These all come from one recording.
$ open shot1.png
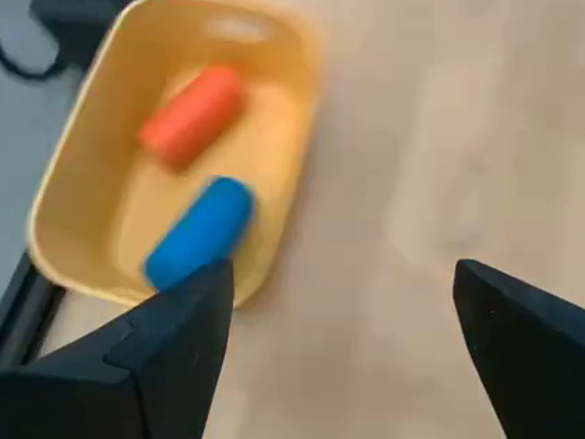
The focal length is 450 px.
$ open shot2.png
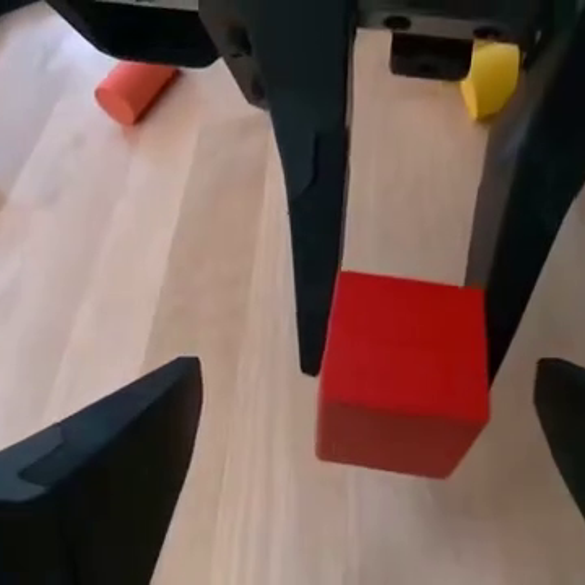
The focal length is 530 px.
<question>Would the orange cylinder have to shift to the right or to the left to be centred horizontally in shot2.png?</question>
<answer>right</answer>
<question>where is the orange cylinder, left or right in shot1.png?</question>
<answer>left</answer>
